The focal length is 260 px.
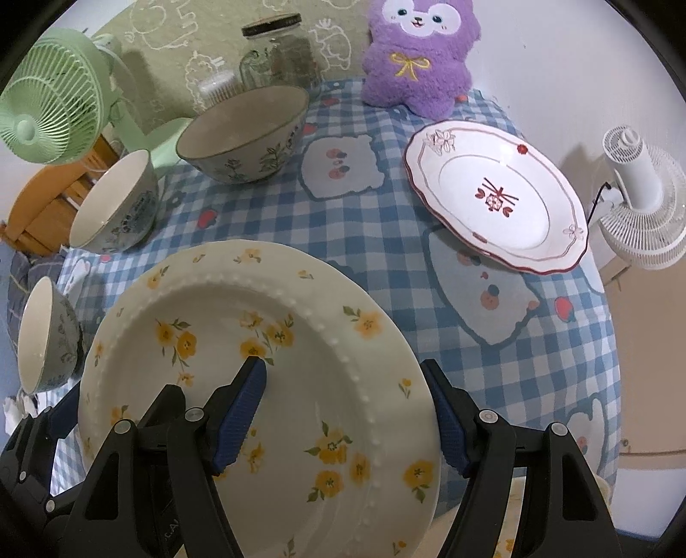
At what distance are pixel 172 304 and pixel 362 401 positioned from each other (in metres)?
0.108

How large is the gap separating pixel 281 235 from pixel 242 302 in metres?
0.100

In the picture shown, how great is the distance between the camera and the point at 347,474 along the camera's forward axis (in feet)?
0.313

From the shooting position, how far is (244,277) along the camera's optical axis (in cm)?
11.9

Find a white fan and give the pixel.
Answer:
(639, 193)

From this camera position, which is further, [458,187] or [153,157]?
[153,157]

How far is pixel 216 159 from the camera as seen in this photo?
0.531 feet

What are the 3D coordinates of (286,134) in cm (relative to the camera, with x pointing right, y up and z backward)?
(-4.2, 12.4, -17.4)

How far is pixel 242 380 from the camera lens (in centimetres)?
9.4

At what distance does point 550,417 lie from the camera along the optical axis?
0.129m

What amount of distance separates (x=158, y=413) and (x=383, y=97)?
36.5 cm

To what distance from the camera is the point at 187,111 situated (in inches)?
12.74

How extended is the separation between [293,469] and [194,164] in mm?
224

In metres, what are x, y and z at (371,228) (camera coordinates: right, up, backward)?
(0.024, 0.052, -0.200)

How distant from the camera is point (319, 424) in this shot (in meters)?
0.112

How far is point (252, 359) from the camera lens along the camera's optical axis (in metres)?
0.110

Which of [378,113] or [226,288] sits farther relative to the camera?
[378,113]

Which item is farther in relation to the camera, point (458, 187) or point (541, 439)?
point (458, 187)
